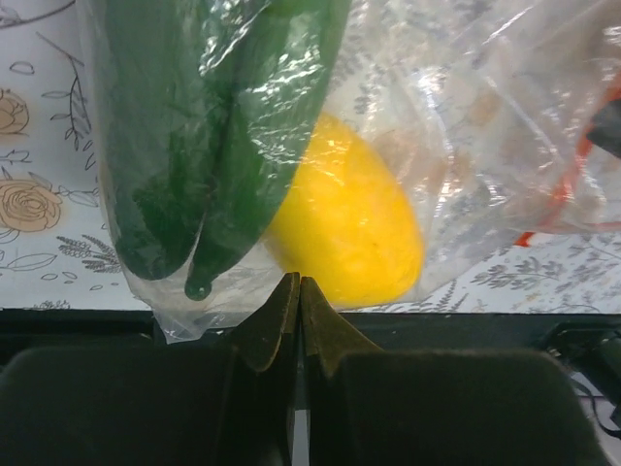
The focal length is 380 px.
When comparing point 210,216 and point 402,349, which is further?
point 402,349

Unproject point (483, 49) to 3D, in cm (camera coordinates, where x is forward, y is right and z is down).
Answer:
(18.2, 8.7, -9.0)

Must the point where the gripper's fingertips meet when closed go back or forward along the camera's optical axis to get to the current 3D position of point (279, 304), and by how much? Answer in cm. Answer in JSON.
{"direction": "back", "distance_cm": 4.3}

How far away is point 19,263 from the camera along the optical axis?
17.4 cm

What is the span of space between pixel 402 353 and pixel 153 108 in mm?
97

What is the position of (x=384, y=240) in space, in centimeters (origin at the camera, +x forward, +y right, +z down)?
(16.1, 3.5, 0.2)

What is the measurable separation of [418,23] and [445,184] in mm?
93

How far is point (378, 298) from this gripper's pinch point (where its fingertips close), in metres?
0.046

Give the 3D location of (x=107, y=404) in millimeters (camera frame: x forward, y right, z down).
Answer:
(30, -16, 13)

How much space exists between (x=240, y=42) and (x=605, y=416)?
0.541 metres

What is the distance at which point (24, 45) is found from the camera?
0.128 m

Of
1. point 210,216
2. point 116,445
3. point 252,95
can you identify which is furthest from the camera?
point 210,216

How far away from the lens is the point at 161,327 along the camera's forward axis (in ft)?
0.743

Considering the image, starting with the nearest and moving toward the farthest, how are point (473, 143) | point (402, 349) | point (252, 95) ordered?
point (252, 95) → point (473, 143) → point (402, 349)

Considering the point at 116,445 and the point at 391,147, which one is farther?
the point at 391,147

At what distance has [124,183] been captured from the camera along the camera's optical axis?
0.389 ft

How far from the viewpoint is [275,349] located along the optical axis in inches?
2.99

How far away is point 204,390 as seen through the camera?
0.031 meters

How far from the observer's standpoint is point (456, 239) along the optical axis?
0.855 ft

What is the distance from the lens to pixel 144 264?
0.129m

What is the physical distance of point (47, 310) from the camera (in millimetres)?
194

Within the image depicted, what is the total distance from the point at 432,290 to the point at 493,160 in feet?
0.362

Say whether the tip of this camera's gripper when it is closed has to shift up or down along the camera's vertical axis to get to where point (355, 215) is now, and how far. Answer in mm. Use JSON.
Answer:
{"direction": "up", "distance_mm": 27}

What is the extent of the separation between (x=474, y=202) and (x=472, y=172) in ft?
0.075

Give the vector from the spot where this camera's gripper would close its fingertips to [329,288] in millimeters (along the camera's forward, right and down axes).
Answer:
(14, 13, 4)

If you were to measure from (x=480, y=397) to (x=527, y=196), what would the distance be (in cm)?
24.9

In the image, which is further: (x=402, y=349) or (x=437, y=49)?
(x=402, y=349)
